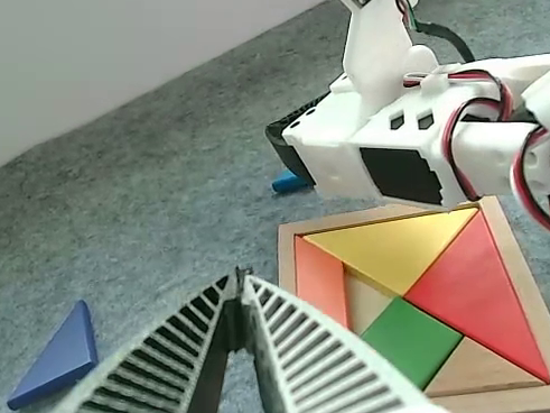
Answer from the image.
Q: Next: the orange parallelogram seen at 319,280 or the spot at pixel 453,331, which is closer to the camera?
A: the spot at pixel 453,331
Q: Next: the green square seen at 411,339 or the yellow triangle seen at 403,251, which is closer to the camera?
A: the green square
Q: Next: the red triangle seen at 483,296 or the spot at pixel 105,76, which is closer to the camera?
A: the red triangle seen at 483,296
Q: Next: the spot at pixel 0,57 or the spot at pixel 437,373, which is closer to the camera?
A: the spot at pixel 437,373
